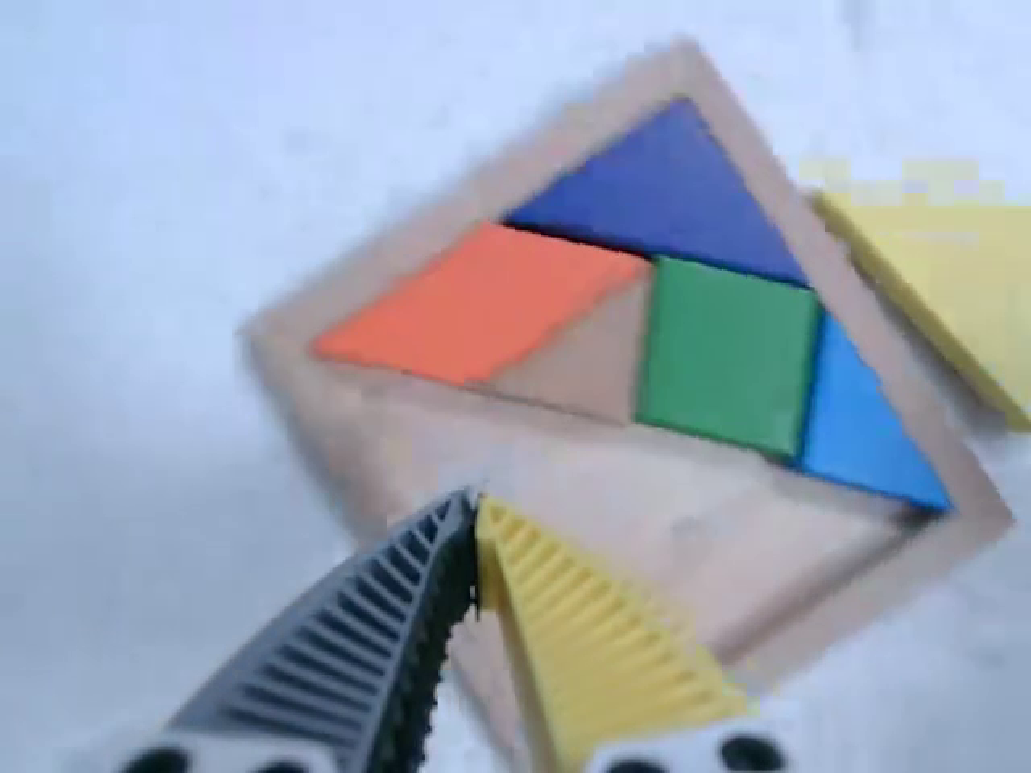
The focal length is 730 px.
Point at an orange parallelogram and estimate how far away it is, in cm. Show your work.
Location: (476, 305)
Edges: (446, 253), (517, 364)
Apparent size = √((517 − 446)² + (364 − 253)²) = 132 px
Physical size ≈ 2.8 cm
Distance = focal length × physical size ÷ apparent size = 730 × 2.8 ÷ 132 = 15.5 cm
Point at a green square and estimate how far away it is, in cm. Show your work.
Location: (725, 356)
Edges: (645, 343), (814, 376)
Apparent size = √((814 − 645)² + (376 − 343)²) = 172 px
Physical size ≈ 3.7 cm
Distance = focal length × physical size ÷ apparent size = 730 × 3.7 ÷ 172 = 15.7 cm
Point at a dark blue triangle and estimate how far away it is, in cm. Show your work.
Location: (661, 194)
Edges: (654, 255), (685, 100)
Apparent size = √((685 − 654)² + (255 − 100)²) = 158 px
Physical size ≈ 3.4 cm
Distance = focal length × physical size ÷ apparent size = 730 × 3.4 ÷ 158 = 15.7 cm
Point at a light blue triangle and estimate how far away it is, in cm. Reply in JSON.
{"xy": [862, 437], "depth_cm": 15.5}
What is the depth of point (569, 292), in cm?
15.5
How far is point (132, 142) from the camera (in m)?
0.164
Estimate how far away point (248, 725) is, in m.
0.079
